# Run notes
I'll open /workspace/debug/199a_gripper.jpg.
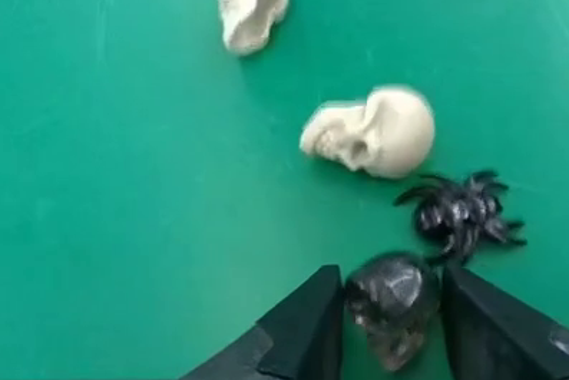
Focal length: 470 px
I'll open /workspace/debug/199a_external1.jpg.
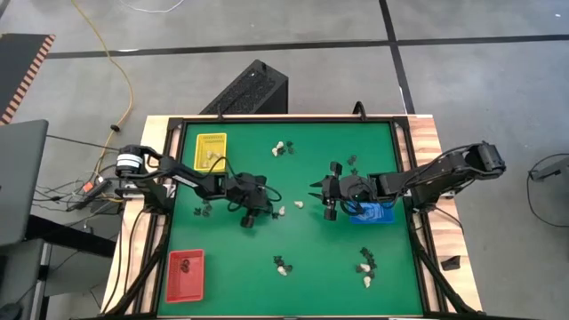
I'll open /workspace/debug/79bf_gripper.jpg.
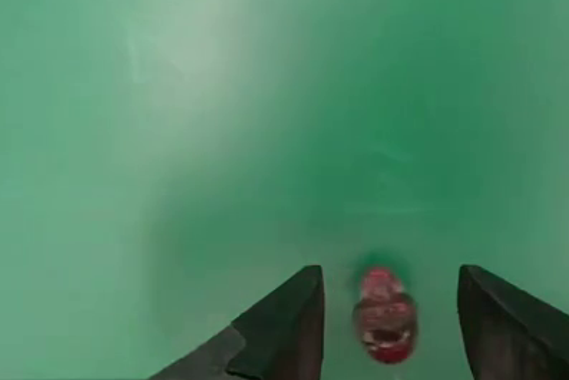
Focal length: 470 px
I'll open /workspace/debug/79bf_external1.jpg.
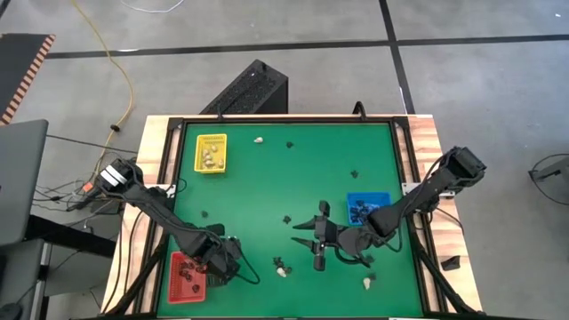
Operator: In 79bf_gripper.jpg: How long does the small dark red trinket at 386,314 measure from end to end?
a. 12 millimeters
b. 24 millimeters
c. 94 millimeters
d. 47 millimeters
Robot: b
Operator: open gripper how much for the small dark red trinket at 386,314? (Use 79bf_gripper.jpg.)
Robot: 16 millimeters.
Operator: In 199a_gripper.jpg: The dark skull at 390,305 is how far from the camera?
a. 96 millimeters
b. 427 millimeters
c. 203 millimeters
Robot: a
